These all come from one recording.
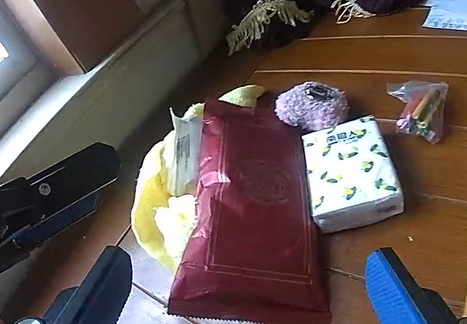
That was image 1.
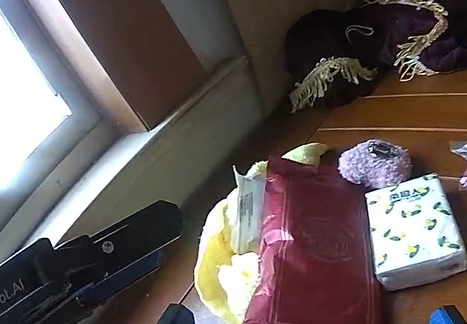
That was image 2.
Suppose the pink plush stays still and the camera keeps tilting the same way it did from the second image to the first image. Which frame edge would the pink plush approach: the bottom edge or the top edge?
the top edge
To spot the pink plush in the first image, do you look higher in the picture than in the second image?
yes
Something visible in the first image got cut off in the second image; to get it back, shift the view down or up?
down
